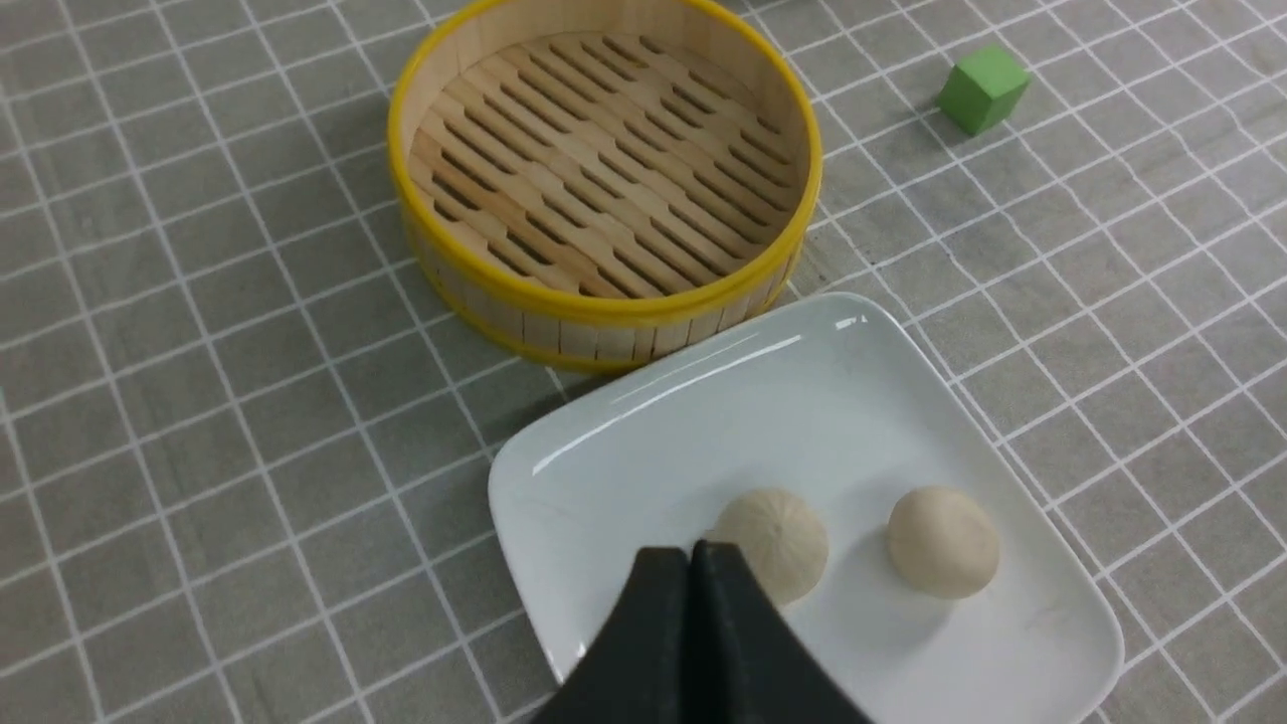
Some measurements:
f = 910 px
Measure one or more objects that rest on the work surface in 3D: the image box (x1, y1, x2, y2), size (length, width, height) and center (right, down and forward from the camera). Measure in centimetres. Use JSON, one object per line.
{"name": "green cube", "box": [937, 44, 1030, 136], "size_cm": [3.7, 3.7, 3.4], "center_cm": [21.0, -16.5, 56.6]}

